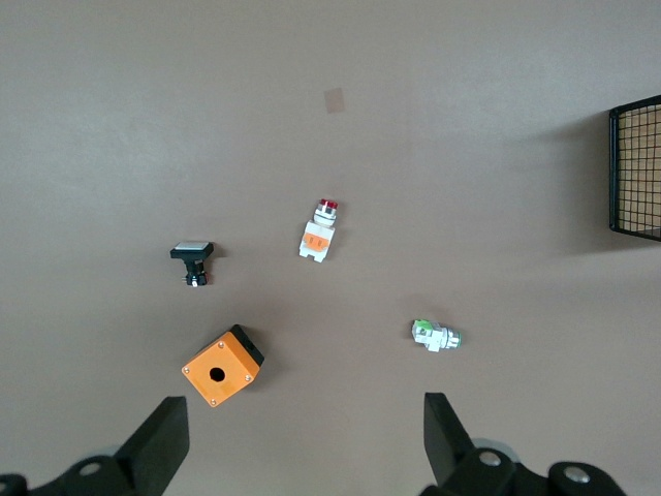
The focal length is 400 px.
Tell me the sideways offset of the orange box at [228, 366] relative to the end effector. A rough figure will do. left: 0.13 meters
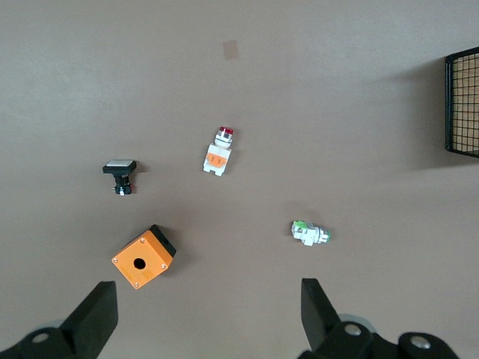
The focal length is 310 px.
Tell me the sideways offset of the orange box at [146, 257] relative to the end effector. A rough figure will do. left: 0.14 meters
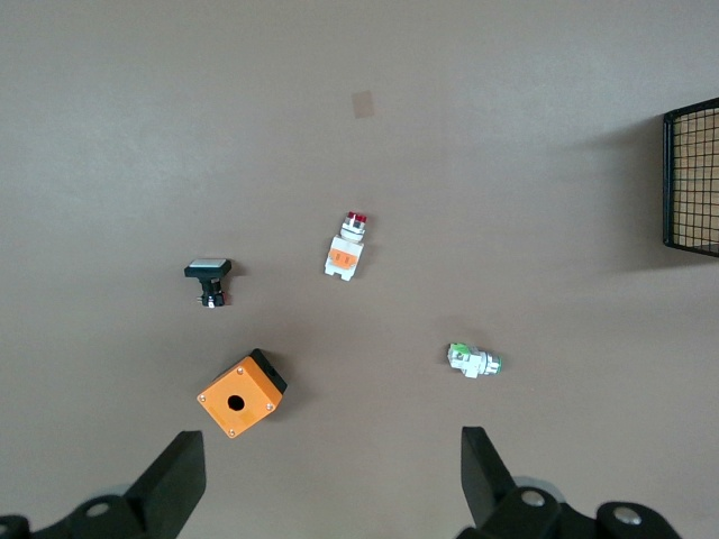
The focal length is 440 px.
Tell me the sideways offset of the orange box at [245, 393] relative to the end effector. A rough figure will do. left: 0.14 meters
